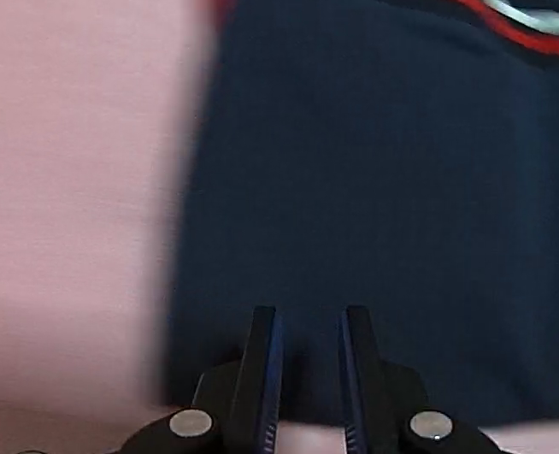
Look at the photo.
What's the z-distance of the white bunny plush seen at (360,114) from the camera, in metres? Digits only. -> not in the image
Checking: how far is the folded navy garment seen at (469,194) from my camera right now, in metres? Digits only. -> 0.180
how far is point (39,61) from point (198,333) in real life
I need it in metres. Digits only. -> 0.114
